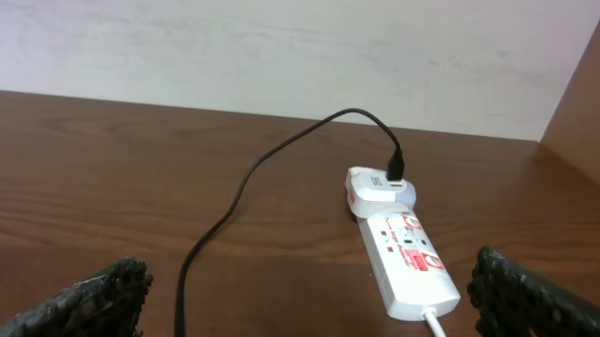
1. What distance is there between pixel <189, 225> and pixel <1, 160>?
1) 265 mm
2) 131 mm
1
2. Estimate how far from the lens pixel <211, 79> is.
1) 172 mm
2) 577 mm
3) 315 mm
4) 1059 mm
2
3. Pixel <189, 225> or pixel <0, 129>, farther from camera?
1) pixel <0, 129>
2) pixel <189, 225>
1
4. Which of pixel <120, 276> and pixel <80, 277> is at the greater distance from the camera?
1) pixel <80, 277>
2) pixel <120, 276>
1
